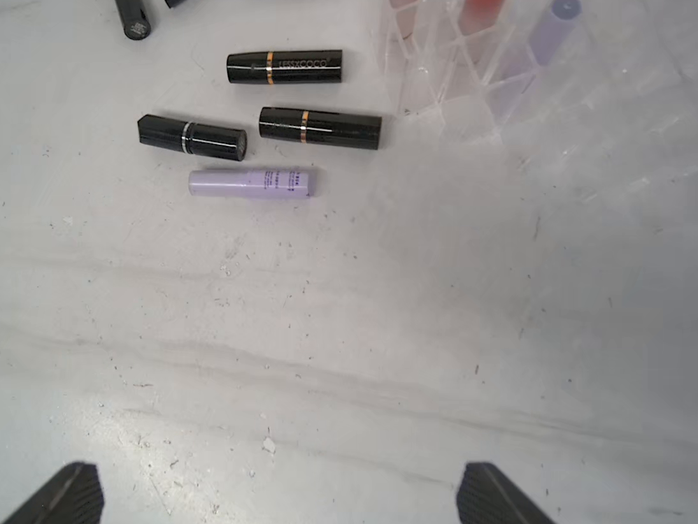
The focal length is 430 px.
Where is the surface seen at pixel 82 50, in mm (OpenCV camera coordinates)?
(-213, -158, 305)

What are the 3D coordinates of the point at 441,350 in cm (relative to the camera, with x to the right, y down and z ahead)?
(5.1, 4.8, 26.7)

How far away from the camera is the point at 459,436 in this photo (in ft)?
0.854

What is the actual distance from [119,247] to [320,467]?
19.0 centimetres

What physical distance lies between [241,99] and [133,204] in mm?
105

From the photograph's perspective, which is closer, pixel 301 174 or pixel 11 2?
pixel 301 174

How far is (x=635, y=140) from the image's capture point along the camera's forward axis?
28.4 cm

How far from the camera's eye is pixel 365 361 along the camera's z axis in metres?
0.267

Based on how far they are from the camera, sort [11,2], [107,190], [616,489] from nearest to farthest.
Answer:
[616,489]
[107,190]
[11,2]

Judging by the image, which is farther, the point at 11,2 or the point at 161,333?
the point at 11,2

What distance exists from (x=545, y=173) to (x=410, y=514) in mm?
203

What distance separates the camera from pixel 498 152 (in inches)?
11.21

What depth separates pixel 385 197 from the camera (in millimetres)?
281

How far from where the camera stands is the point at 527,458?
0.849 ft

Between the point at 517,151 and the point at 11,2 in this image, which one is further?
the point at 11,2

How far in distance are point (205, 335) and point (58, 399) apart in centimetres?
11.0

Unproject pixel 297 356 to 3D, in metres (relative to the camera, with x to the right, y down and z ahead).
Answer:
(-0.034, 0.054, 0.267)

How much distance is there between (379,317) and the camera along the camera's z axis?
270 millimetres

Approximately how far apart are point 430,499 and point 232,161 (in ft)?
0.751

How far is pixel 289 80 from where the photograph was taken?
11.24 inches

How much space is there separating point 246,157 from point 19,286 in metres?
0.188

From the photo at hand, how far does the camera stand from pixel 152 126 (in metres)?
0.273

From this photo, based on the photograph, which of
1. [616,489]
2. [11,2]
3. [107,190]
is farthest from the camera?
[11,2]
